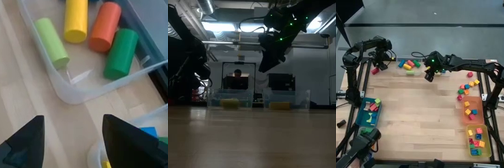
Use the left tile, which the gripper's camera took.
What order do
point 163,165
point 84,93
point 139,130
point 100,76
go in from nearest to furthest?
point 163,165, point 139,130, point 84,93, point 100,76

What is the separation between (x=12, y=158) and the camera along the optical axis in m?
0.059

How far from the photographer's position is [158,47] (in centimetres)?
26.6

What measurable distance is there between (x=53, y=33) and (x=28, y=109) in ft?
0.322

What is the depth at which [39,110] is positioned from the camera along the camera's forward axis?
249 millimetres

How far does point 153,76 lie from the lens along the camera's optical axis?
0.294 metres

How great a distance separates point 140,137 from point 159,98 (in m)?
0.222

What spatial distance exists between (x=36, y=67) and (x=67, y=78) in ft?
0.143

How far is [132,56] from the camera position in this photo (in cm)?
26.9

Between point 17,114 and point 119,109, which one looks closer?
point 17,114

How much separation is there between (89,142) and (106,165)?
1.55 inches

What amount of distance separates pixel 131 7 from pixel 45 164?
9.13 inches

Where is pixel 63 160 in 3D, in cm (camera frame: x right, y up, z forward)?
(-2.4, -8.9, 23.5)

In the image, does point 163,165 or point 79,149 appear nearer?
point 163,165

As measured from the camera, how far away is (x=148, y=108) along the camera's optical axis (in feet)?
0.918

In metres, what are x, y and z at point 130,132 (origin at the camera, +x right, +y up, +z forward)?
(0.018, -0.019, 0.084)

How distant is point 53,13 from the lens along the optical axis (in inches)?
11.91

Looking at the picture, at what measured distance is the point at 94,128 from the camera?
25.5cm

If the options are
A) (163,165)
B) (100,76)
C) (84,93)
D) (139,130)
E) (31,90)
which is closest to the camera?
(163,165)

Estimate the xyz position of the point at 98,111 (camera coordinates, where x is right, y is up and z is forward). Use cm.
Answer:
(1.7, -3.5, 26.4)

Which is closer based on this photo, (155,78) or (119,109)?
(119,109)

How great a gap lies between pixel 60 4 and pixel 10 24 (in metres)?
0.081

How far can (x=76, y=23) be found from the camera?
0.877 ft
